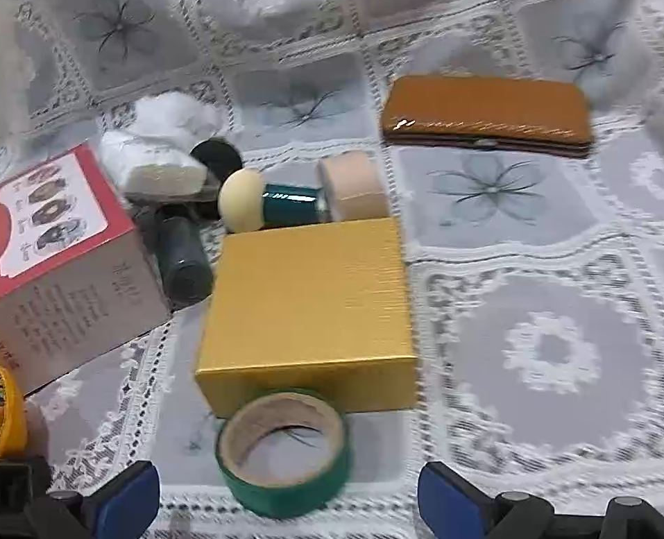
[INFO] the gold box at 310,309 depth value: 0.21 metres
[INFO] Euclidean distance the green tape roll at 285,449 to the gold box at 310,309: 0.06 metres
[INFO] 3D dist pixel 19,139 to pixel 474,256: 0.46 metres
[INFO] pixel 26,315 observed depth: 0.21 metres
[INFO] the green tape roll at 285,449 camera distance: 0.19 metres
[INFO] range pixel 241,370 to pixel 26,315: 0.11 metres
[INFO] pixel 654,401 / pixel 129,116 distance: 0.46 metres
